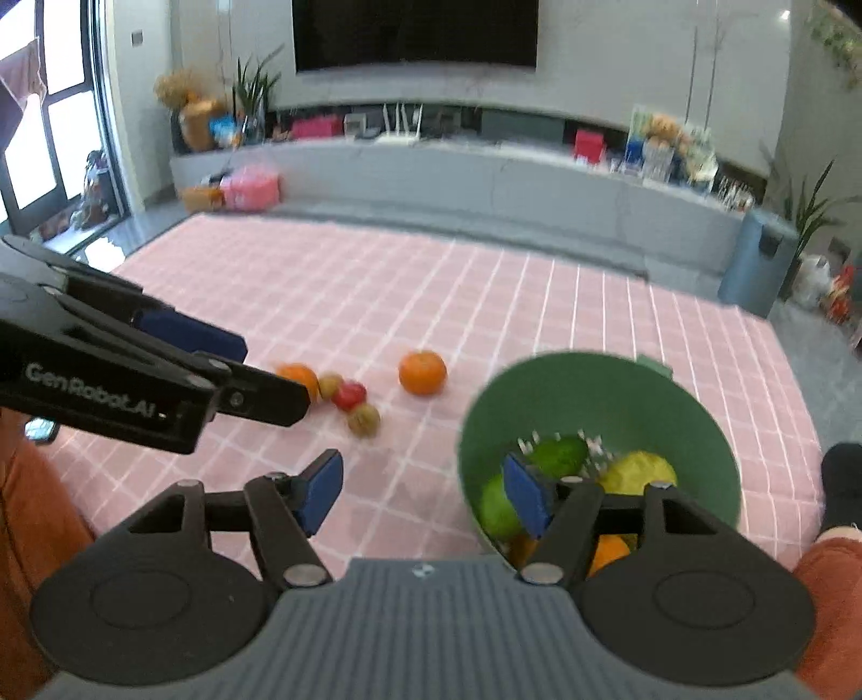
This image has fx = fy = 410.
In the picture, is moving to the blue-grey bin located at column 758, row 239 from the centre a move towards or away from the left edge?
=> away from
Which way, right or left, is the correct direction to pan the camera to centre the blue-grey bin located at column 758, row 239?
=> right
